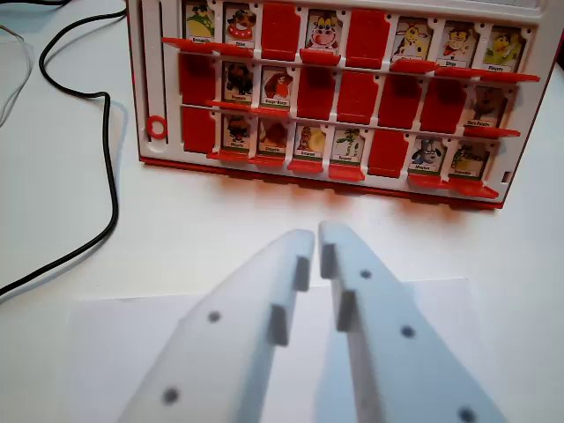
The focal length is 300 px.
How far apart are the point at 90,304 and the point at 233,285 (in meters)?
0.197

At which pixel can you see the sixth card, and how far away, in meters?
(411, 40), 0.217 meters

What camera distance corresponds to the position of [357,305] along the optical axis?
0.072 metres

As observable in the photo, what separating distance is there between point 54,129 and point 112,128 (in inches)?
2.21

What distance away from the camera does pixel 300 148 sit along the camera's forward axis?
25.9cm

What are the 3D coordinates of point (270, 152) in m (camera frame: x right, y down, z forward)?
(-0.012, -0.043, 0.263)

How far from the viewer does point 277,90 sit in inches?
9.55

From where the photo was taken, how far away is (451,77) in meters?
0.215

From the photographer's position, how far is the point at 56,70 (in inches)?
13.56

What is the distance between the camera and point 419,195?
0.261m

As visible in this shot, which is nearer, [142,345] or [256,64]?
[142,345]

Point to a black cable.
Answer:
[110,176]

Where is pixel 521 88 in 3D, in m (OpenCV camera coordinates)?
(0.166, -0.080, 0.214)

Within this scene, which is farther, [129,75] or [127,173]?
[129,75]

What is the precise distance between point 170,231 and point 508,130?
10.39 inches

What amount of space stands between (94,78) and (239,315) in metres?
0.373

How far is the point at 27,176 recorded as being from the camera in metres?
0.273

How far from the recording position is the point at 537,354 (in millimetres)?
202
